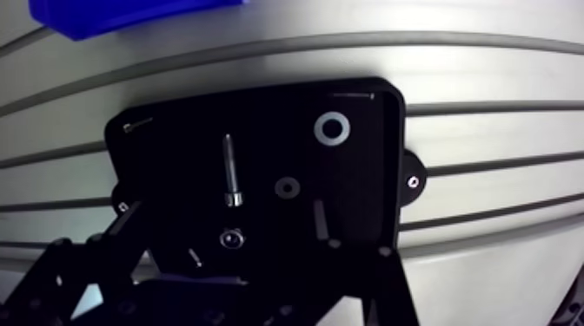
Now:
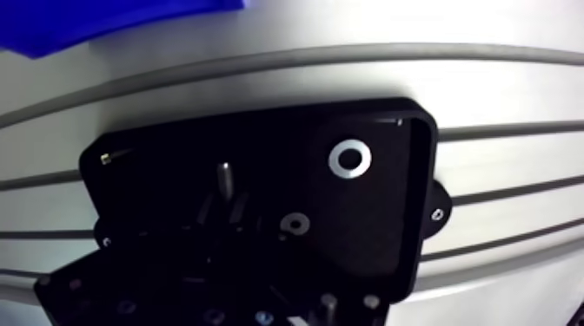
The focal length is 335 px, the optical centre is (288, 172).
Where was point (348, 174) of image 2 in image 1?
[332, 142]
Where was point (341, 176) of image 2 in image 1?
[326, 143]
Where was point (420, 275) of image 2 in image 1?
[401, 244]
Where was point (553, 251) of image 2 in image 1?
[532, 228]
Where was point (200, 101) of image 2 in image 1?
[208, 81]
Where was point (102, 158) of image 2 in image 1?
[125, 127]
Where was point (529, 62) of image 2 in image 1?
[491, 47]
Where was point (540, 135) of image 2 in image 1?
[507, 113]
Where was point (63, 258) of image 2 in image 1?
[79, 227]
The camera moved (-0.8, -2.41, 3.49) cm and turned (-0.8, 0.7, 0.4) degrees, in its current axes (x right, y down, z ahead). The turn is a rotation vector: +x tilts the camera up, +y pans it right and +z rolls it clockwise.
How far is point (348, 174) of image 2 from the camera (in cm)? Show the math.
Match in image 1: (332, 142)
Lens distortion: small
Corrected for the turn = (332, 142) rotated by (0.8, -0.7, -0.4) degrees = (328, 137)
Disparity in y = 137 - 174 = -37 px
Pixels from centre = 137 - 172 = -35 px
Depth = (focal length * move down - pixels from centre * move ahead) / disparity = (335 * (-2.41) - (-35) * 3.49) / (-37) = (-807.35 - (-122.15)) / (-37) = -685.2 / (-37) = 18.5 cm
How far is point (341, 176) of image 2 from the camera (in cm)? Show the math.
Match in image 1: (326, 143)
Lens distortion: small
Corrected for the turn = (326, 143) rotated by (0.8, -0.7, -0.4) degrees = (322, 138)
Disparity in y = 138 - 176 = -38 px
Pixels from centre = 138 - 172 = -34 px
Depth = (focal length * move down - pixels from centre * move ahead) / disparity = (335 * (-2.41) - (-34) * 3.49) / (-38) = (-807.35 - (-118.66)) / (-38) = -688.69 / (-38) = 18.1 cm
